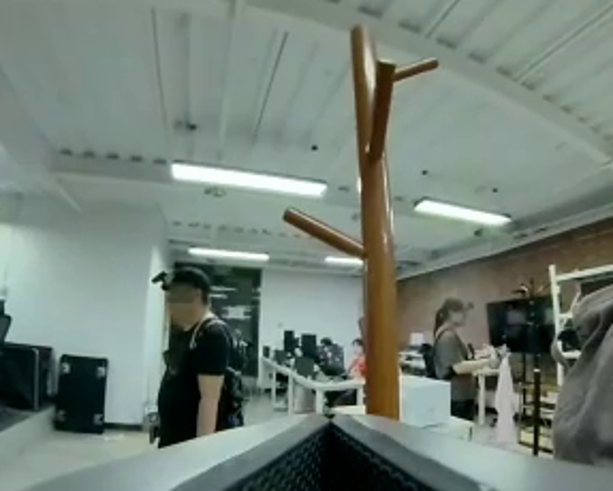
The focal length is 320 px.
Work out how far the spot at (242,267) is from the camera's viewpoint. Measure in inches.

Estimated at 185.3 in.

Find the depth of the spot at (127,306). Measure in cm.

About 347.1 cm from the camera.

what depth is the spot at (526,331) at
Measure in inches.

It's roughly 124.0 in from the lens.

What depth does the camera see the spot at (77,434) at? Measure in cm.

Close to 281.7 cm.

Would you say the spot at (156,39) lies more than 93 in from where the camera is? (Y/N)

N.

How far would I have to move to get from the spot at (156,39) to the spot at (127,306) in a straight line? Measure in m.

Looks like 2.925 m.

